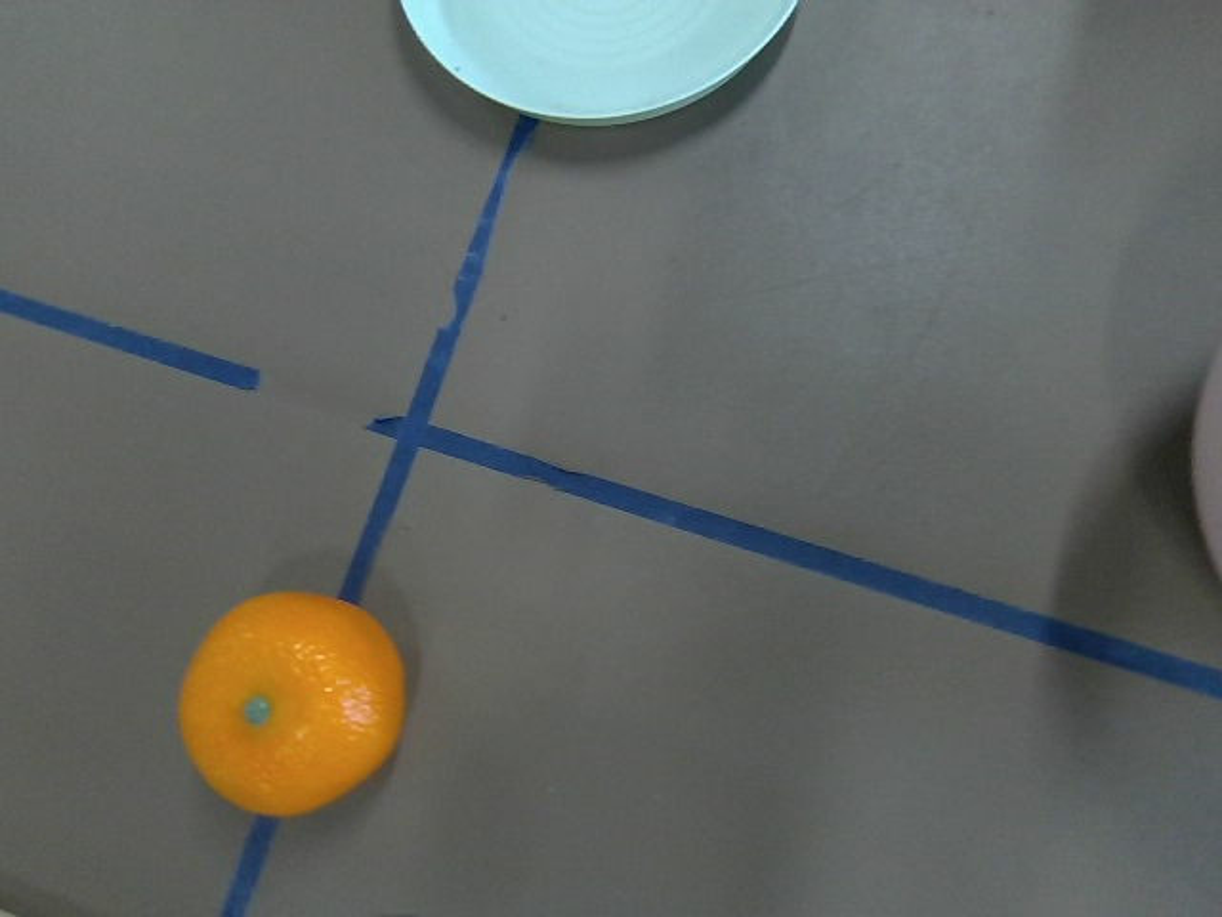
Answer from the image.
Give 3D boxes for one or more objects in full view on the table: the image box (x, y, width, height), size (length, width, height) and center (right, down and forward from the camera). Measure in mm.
1. orange tangerine: [179, 592, 228, 224], [72, 69, 56], [-108, 86, 319] mm

